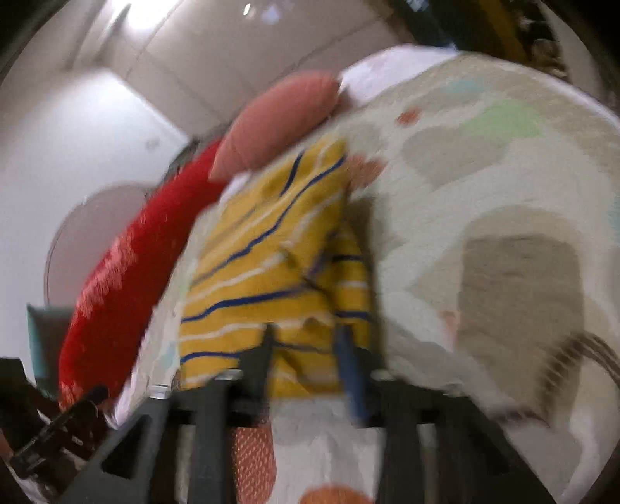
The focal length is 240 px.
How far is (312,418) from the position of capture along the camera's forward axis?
12.4 cm

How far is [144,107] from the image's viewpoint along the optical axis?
5.294 ft

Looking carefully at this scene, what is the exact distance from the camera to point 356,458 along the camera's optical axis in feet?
0.30

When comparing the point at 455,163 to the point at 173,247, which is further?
the point at 173,247

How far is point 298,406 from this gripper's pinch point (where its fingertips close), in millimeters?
56

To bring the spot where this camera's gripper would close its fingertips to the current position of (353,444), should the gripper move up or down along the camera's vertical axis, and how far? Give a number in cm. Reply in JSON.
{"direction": "down", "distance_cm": 5.9}

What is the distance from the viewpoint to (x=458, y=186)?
0.15 m

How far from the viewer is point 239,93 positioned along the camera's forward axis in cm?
166.9

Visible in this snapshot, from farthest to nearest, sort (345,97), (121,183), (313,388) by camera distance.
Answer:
(121,183) → (345,97) → (313,388)

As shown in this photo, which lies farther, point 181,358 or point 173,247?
point 173,247

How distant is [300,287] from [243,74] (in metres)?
2.23

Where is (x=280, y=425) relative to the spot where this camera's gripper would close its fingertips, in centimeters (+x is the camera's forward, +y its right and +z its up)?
(0.4, -1.8, -7.1)

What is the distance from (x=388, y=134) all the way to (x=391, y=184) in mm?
115

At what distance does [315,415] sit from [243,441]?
0.228 ft

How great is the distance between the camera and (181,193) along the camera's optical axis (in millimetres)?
671

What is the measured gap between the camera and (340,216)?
0.15 m

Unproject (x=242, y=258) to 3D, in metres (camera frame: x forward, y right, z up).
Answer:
(0.166, -0.045, 0.005)

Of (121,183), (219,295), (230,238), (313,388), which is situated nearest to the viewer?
(313,388)

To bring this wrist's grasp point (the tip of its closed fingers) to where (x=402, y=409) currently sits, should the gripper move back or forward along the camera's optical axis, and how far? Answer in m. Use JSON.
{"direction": "back", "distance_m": 0.072}

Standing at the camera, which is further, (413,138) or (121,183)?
(121,183)

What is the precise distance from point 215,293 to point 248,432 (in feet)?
0.37

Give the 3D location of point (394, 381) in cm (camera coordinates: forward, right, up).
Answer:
(7.2, 3.1, -4.0)

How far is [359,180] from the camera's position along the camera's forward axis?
0.24 m

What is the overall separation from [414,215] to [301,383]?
14.1 cm

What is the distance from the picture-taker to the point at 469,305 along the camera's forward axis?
4.09 inches

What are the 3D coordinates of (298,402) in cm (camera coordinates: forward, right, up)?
(13.7, -0.5, -8.9)

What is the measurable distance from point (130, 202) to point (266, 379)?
1.84 meters
